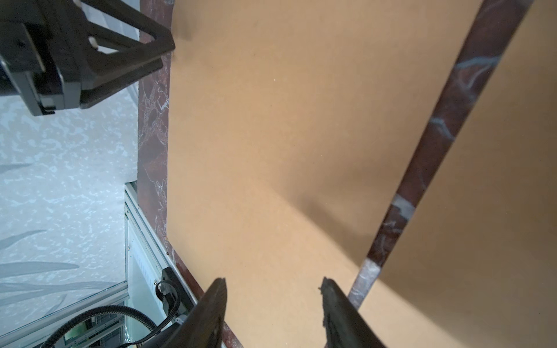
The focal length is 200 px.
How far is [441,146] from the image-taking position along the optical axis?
8.1 centimetres

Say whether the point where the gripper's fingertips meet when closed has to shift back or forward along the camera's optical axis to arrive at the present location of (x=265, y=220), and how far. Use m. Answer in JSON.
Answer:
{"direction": "forward", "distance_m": 0.055}

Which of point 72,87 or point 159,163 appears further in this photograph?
point 159,163

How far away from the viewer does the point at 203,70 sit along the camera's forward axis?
180 millimetres

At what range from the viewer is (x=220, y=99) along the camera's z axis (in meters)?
0.169

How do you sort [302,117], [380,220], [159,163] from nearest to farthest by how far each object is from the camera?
[380,220] → [302,117] → [159,163]

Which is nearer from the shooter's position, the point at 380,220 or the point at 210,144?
the point at 380,220

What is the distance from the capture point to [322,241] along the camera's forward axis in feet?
0.397

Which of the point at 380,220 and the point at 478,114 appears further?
the point at 380,220

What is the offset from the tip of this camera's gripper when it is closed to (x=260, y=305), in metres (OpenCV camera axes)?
(-0.010, 0.053, 0.071)

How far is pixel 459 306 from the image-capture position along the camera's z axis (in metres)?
0.084

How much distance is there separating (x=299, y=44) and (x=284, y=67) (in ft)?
0.047

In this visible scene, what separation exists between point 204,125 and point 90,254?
0.466 meters

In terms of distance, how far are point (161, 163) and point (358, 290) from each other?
0.907ft

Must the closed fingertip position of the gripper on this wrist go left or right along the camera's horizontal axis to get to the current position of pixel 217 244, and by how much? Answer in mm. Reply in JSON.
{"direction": "left", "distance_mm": 56}

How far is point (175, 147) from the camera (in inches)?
9.28

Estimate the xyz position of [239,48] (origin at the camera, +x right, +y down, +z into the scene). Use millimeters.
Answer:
(-24, -89, 147)

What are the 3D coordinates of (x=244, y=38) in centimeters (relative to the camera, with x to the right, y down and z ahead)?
(-2.0, -9.3, 14.3)

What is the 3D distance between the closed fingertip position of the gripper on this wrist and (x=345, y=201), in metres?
0.056

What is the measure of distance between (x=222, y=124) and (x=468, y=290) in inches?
6.94

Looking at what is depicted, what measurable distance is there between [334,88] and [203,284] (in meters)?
0.237

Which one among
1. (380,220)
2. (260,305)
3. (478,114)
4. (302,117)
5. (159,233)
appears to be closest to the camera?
(478,114)

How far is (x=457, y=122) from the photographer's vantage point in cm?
7.7

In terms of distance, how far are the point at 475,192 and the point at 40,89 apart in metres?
0.228

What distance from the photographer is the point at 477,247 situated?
78mm

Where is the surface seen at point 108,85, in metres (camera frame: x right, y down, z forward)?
(-0.136, -0.070, 0.163)

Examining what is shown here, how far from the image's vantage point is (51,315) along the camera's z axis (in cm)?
42.8
